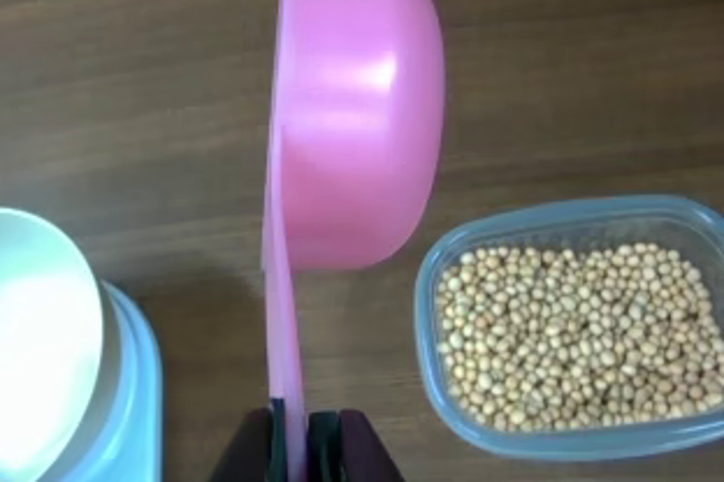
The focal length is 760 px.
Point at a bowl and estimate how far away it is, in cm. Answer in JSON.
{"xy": [657, 218], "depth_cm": 37.6}
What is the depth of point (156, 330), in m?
0.481
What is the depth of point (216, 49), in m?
0.571
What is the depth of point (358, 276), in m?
0.467
